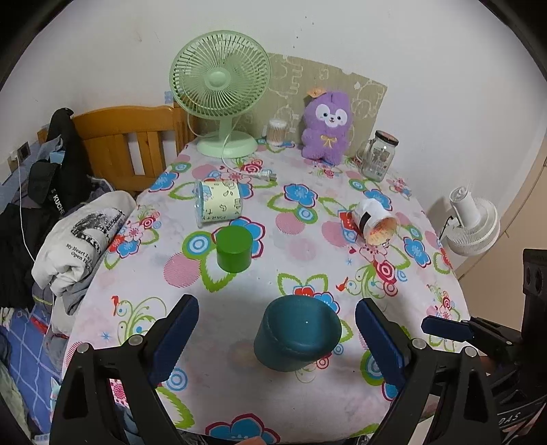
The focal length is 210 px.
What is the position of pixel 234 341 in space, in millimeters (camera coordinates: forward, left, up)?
(228, 49, -123)

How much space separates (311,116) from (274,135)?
12.7 centimetres

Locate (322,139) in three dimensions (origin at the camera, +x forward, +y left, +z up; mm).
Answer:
(521, -129, 272)

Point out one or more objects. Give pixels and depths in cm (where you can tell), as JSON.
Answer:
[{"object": "green desk fan", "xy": [221, 88], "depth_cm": 33.6}, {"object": "white fan", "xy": [474, 222]}, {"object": "purple plush toy", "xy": [326, 127], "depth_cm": 50.2}, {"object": "green cup", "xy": [234, 249], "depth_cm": 26.4}, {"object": "swab pot", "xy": [277, 131], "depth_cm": 56.8}, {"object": "wooden chair", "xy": [126, 144], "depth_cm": 59.2}]

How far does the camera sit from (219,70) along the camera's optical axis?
0.305 meters

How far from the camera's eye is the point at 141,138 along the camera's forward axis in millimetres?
569

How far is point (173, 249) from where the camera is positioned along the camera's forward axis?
0.985 ft

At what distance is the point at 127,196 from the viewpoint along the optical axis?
554mm

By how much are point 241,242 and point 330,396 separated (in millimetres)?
229

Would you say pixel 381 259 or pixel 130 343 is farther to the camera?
pixel 381 259

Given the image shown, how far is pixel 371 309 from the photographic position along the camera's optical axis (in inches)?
3.83

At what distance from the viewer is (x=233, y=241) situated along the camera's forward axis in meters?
0.272

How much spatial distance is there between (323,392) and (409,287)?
24.1 centimetres

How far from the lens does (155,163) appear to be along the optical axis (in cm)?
65.1

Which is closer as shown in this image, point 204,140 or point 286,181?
point 286,181

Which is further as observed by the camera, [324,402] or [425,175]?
[425,175]

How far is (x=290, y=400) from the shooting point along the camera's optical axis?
0.187 m

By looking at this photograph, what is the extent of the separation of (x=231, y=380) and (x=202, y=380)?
34mm
